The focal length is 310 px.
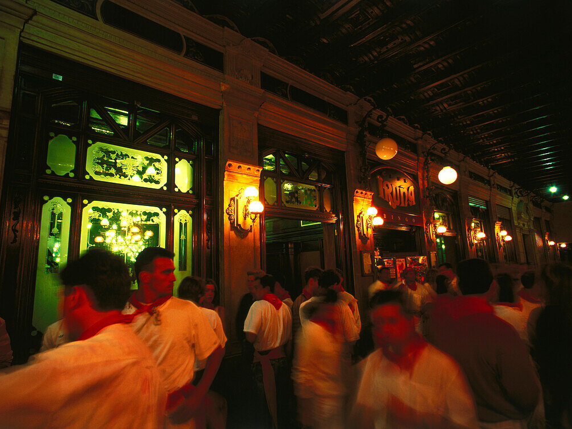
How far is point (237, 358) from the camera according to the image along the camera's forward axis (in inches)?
174

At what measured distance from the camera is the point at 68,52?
366 centimetres

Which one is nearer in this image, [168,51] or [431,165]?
[168,51]

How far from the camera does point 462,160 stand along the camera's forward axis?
1123 cm

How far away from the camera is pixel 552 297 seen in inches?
87.0

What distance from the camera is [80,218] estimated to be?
3.70m

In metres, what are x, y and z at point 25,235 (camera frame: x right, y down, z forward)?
(-2.84, 0.23, 3.30)

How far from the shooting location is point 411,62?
604 centimetres

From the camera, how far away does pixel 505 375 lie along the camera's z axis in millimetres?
1568

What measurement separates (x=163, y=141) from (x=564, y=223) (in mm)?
24727

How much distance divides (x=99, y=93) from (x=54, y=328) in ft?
9.88

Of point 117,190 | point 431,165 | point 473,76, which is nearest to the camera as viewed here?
point 117,190

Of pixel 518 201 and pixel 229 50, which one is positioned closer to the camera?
pixel 229 50

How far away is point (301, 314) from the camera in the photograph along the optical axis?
2839mm

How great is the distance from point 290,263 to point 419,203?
4189mm

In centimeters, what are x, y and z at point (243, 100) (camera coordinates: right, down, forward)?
(-72, -194, 521)

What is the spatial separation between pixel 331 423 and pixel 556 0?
6.57 metres

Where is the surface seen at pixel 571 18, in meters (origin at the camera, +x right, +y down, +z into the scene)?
(4.59, -3.16, 5.02)

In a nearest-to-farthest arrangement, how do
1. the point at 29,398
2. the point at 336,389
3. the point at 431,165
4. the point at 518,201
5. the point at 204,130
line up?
the point at 29,398 < the point at 336,389 < the point at 204,130 < the point at 431,165 < the point at 518,201

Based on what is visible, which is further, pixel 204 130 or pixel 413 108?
pixel 413 108

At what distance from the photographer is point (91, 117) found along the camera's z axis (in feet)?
13.3

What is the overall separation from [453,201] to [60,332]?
1135cm

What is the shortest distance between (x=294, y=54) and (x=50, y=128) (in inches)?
169
